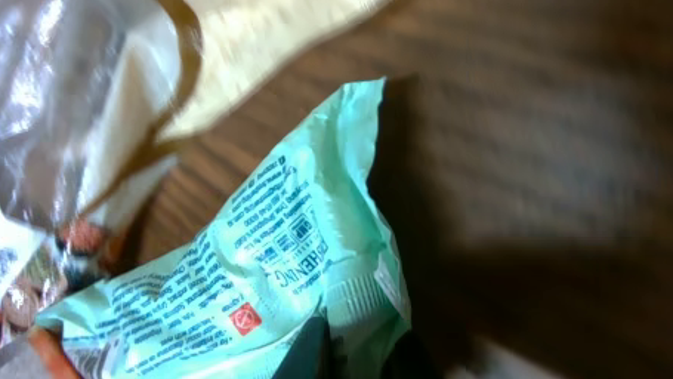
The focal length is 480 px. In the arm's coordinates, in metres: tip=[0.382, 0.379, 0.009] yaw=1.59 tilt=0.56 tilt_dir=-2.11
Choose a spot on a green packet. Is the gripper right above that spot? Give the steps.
Green packet: pixel (179, 332)
Spot straight below the gripper: (405, 310)
Error right in the image: about -0.046 m
Error up in the image: about -0.006 m
Image right, in the arm's axes = (cos(yaw), sin(yaw)) = (cos(1.59), sin(1.59)) = (-0.019, 1.000)
Image up, in the arm's axes = (-sin(yaw), cos(yaw)) = (-1.000, -0.019)
Move = error right * image right + error up * image up = -0.046 * (-0.019, 1.000) + (-0.006) * (-1.000, -0.019) = (0.007, -0.046) m
New position = tip + move = (0.382, 0.379) + (0.007, -0.046) = (0.389, 0.333) m
Length of the move = sqrt(0.007^2 + (-0.046)^2) = 0.047 m
Lined up (within 0.02 m)? 0.047 >= 0.02, so no
